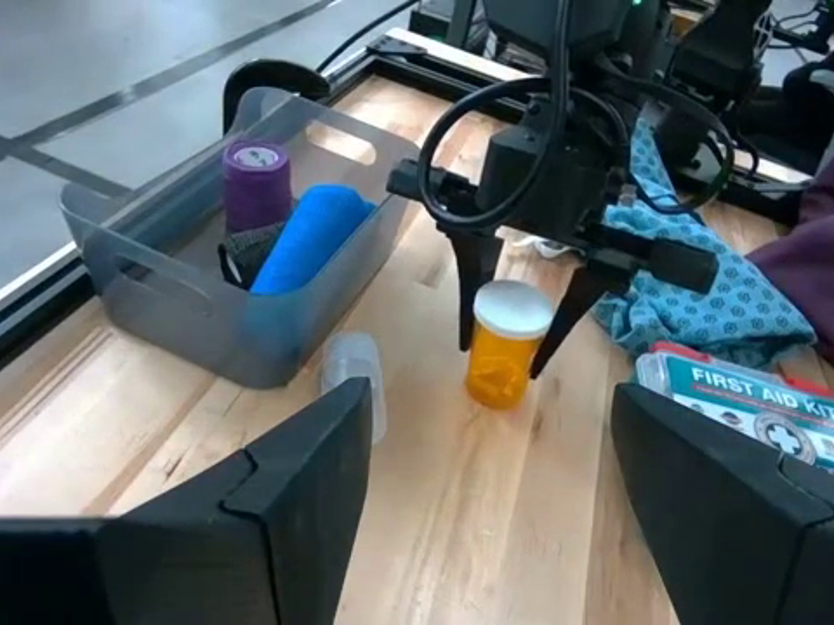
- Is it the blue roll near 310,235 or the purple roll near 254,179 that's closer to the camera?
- In the depth comparison of the blue roll near 310,235 and the purple roll near 254,179, the closer one is the blue roll.
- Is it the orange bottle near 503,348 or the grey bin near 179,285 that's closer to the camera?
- In the depth comparison of the orange bottle near 503,348 and the grey bin near 179,285, the closer one is the grey bin.
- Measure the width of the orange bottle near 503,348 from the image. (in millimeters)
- Measured across, the orange bottle near 503,348 comes to 38 mm.
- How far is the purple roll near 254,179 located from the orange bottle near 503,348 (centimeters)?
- The straight-line distance between the purple roll near 254,179 and the orange bottle near 503,348 is 20.4 cm.
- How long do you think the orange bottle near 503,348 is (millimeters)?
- The longest measurement of the orange bottle near 503,348 is around 78 mm.
